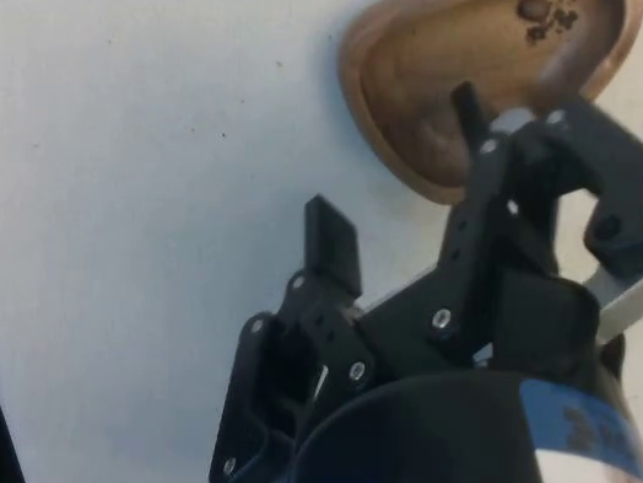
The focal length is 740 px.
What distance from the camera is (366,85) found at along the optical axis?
0.26 meters

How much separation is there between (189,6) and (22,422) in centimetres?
25.7

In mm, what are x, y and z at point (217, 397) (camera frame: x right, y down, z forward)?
(-52, 79, 374)

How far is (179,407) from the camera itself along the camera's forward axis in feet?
1.25

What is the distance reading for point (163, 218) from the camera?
1.056 ft

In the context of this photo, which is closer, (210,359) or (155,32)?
(155,32)

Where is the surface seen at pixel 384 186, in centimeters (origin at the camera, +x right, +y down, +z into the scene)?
(2.5, -2.2, 29.6)

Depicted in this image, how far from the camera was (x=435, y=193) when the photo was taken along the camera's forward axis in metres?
0.28

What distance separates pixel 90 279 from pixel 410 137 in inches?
6.57

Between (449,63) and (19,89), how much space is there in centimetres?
16.9

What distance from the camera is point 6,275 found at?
354 mm

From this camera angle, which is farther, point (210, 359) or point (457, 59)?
point (210, 359)

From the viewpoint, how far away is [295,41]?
0.27 m

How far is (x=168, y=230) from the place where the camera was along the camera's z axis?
32.5 centimetres

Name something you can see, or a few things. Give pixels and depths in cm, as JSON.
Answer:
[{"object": "cup", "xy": [487, 64], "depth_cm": 26.0}]

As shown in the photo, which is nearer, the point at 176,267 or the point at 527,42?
the point at 527,42

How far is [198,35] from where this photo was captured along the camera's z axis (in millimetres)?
277

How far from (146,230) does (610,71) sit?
7.64 inches
